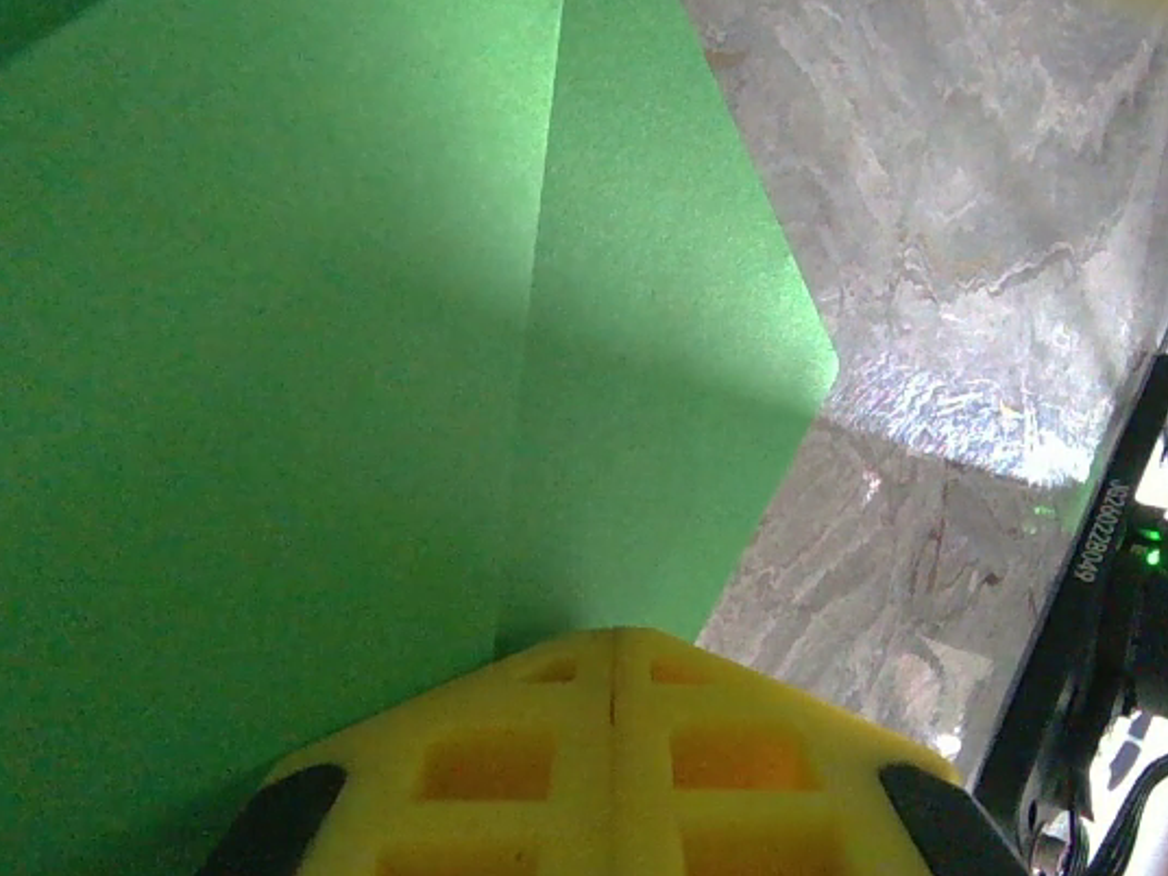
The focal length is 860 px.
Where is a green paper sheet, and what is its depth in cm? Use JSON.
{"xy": [266, 428], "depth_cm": 6.4}
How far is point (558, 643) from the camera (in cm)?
8.5
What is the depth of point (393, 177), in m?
0.068
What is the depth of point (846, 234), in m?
0.130
